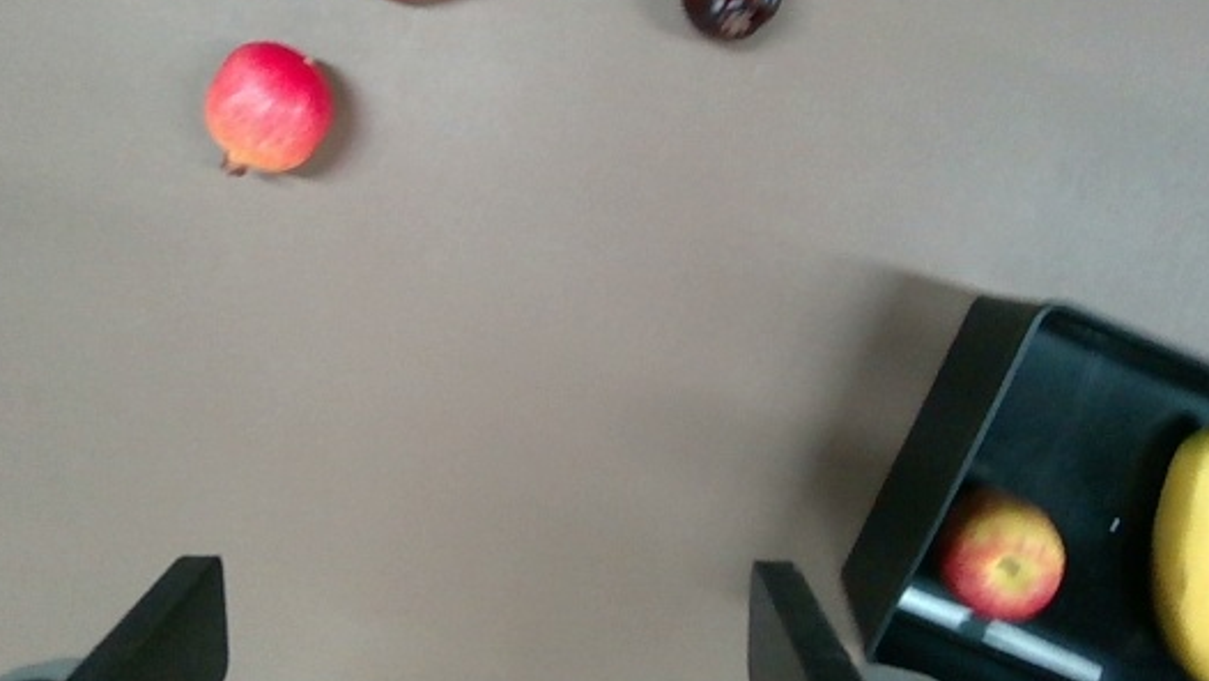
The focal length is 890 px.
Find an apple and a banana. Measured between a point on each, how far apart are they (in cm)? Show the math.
Apple: at (1003, 553), depth ≈ 53.2 cm
Banana: at (1196, 523), depth ≈ 53.9 cm
Offset in the image plane ≈ 12.3 cm
Depth offset = 53.9 - 53.2 = 0.7 cm
Total distance = sqrt(offset in the image plane^2 + depth offset^2) = sqrt(12.3^2 + 0.7^2) = 12.3 cm
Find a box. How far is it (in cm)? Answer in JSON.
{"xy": [1058, 408], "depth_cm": 58.4}
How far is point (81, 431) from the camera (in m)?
0.64
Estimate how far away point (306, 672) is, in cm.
65.2
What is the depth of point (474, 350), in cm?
61.0
